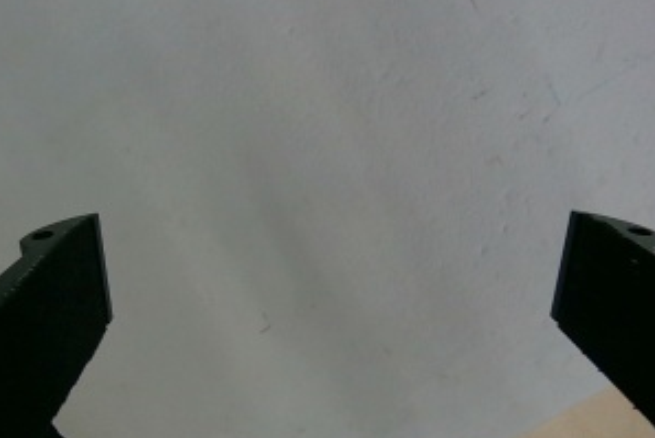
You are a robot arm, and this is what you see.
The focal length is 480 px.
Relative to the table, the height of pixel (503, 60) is 0.0 cm.
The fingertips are 8.5 cm off the table.
